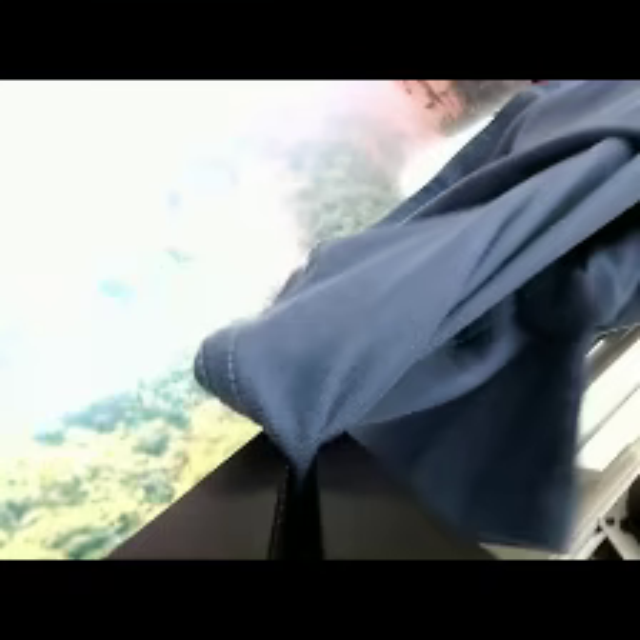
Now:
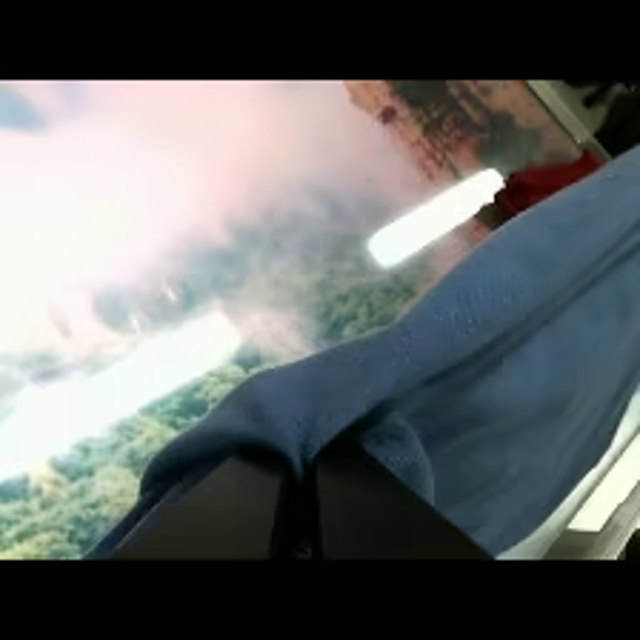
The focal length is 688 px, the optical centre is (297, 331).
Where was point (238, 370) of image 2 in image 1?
hidden
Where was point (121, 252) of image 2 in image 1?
[92, 142]
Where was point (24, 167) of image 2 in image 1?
out of view
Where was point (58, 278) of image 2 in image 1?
[20, 167]
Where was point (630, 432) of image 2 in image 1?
out of view
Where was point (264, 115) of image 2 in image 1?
out of view
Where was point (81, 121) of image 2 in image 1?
out of view
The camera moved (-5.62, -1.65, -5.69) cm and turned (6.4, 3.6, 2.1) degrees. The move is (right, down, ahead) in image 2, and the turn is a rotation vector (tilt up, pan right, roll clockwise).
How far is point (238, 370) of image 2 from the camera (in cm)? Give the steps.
Match in image 1: hidden, so can't triangulate
Estimated depth: about 69.4 cm
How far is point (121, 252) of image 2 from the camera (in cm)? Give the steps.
Match in image 1: (92, 142)
Lens distortion: small
Without the rotation = (92, 142) rotated by (-6.4, -3.6, -2.1) degrees = (44, 228)
Shift in x = 44 - 121 = -77 px
Pixels from centre = 44 - 297 = -253 px
Depth = (focal length * move right - pixels from centre * move ahead) / shift = (688 * (-5.62) - (-253) * (-5.69)) / (-77) = (-3866.56 - 1439.57) / (-77) = -5306.13 / (-77) = 68.9 cm
